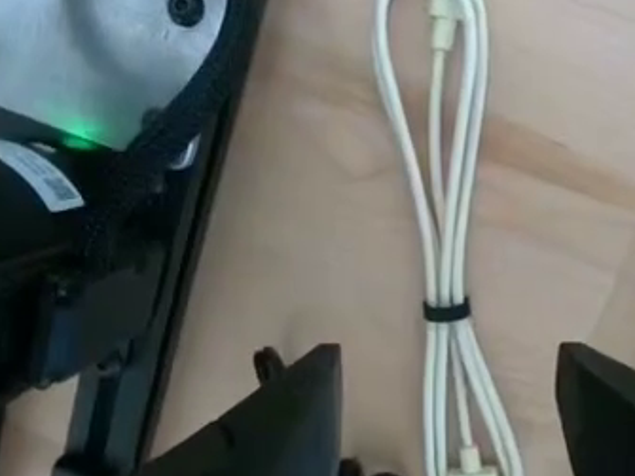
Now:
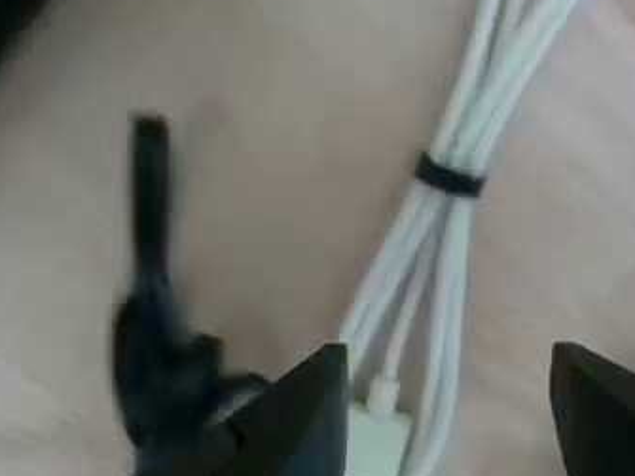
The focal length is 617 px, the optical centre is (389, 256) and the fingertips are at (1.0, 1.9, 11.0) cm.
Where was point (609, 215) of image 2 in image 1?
[563, 288]
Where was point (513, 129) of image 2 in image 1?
[471, 264]
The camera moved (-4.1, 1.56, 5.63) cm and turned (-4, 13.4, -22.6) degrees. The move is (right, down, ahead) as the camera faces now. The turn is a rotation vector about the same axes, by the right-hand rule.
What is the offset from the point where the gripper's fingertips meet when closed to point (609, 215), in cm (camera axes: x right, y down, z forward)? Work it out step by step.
Same point in image 1: (563, 288)
Lens distortion: small
With the camera's turn undone = (563, 288) rotated by (4, -13.4, 22.6) degrees = (401, 280)
Parallax in x = 401 - 609 = -208 px
Pixels from centre = 401 - 389 = 12 px
Depth = (focal length × move right - pixels from centre × move ahead) / parallax = (617 × (-4.1) - 12 × 5.63) / (-208) = (-2529.7 - 67.56) / (-208) = -2597.26 / (-208) = 12.5 cm
Right of the camera = (x - centre x) × depth / focal length = (609 - 389) × 12.5 / 617 = 4.5 cm
Down from the camera = (y - centre y) × depth / focal length = (215 - 256) × 12.5 / 617 = -0.8 cm
Offset = (right, down, depth) - fingertips = (4.5, -0.8, 12.5) - (1.0, 1.9, 11.0) = (3.5, -2.7, 1.5) cm
If I closed now, would that point be between the fingertips? no
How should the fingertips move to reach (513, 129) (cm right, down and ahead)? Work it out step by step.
Same point in image 1: (471, 264)
Lens distortion: small
With the camera's turn undone = (471, 264) rotated by (4, -13.4, 22.6) degrees = (329, 224)
Parallax in x = 329 - 513 = -184 px
Pixels from centre = 329 - 389 = -60 px
Depth = (focal length × move right - pixels from centre × move ahead) / parallax = (617 × (-4.1) - (-60) × 5.63) / (-184) = (-2529.7 - (-337.8)) / (-184) = -2191.9 / (-184) = 11.9 cm
Right of the camera = (x - centre x) × depth / focal length = (513 - 389) × 11.9 / 617 = 2.4 cm
Down from the camera = (y - centre y) × depth / focal length = (129 - 256) × 11.9 / 617 = -2.4 cm
Offset = (right, down, depth) - fingertips = (2.4, -2.4, 11.9) - (1.0, 1.9, 11.0) = (1.4, -4.3, 0.9) cm
If I closed now, would that point be between the fingertips? no
